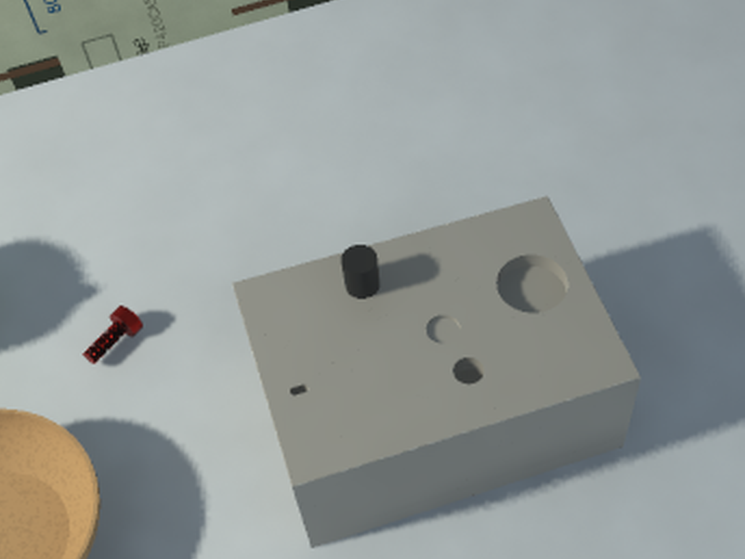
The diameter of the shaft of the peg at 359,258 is 0.8 in.
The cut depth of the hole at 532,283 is 0.4 in.
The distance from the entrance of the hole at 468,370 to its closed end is 0.5 in.
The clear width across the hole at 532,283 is 1.5 in.
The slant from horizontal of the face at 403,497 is 90 deg.
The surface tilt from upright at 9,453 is 50 deg.
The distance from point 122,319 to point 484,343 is 9.1 in.
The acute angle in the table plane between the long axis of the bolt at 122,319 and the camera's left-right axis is 54 deg.
